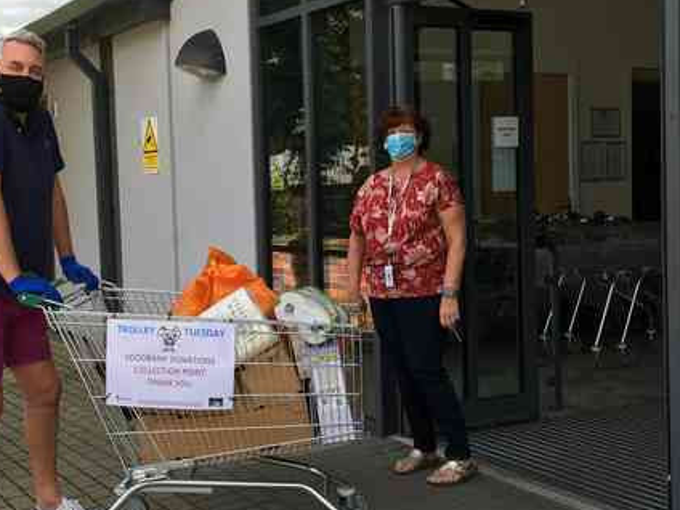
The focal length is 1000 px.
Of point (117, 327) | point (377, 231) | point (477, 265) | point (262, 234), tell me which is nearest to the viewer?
point (117, 327)

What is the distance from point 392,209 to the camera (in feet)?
15.0

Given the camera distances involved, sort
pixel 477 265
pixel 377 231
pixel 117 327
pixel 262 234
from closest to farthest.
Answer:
pixel 117 327, pixel 377 231, pixel 477 265, pixel 262 234

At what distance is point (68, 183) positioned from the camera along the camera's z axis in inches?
426

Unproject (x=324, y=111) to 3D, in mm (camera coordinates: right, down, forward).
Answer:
(-92, -853, 5909)

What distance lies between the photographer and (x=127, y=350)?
3.63 meters

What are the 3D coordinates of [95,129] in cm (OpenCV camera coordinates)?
(-236, -122, 946)

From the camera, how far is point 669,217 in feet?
12.4

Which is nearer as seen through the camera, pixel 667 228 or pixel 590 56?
pixel 667 228

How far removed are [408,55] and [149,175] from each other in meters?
3.79

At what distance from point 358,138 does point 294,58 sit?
34.3 inches

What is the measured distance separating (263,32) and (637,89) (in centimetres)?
533

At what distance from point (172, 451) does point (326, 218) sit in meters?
2.44

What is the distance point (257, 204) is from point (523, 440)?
2.30 meters

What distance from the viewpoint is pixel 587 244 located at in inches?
313

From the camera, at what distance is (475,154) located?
17.9 feet

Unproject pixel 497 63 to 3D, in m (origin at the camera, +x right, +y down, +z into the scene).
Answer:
(0.86, -1.05, 5.50)

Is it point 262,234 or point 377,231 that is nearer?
point 377,231

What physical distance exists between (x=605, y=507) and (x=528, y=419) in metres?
1.47

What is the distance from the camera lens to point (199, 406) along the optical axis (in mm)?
3661

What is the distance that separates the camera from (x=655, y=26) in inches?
406

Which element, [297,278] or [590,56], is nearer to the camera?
[297,278]

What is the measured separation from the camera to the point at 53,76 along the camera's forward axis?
10766 millimetres
